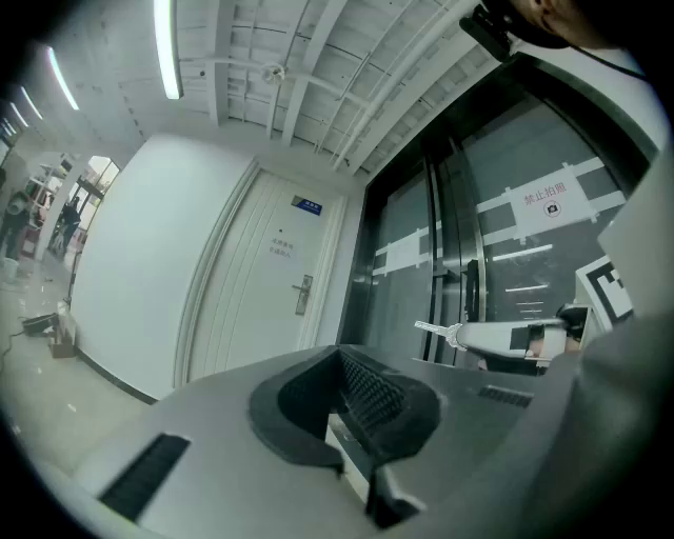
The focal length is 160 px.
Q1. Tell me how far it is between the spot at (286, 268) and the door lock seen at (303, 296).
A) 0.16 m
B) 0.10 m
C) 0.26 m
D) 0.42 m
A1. C)

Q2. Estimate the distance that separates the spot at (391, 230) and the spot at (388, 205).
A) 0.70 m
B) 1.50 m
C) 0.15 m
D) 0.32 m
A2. D)

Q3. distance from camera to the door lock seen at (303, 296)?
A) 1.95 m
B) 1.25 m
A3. B)

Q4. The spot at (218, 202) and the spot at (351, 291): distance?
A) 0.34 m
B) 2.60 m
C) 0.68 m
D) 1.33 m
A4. D)

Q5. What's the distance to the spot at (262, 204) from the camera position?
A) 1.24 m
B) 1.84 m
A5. A)

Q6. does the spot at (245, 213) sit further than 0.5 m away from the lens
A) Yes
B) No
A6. A)

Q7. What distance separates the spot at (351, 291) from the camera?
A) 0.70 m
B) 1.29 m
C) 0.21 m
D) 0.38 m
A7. B)

